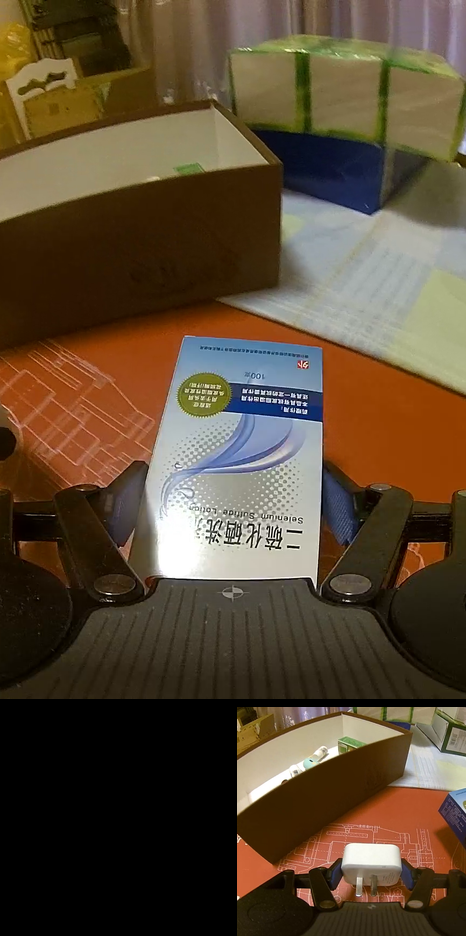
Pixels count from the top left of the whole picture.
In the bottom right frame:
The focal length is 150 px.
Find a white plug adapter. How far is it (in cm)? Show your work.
Location: (371, 861)
Edge pixels: (342, 871), (401, 865)
Apparent size = √((401 - 342)² + (871 - 865)²) = 59 px
Actual size ≈ 5.3 cm
Distance = focal length × actual size / apparent size = 150 × 5.3 / 59 = 13.5 cm
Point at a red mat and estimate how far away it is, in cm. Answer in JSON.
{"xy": [395, 817], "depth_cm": 27.6}
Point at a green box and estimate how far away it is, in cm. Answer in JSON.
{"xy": [347, 744], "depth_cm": 32.8}
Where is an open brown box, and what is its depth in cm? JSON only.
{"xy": [326, 797], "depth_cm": 21.3}
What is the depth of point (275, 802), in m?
0.148
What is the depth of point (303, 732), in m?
0.311
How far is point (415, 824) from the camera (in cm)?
26.9
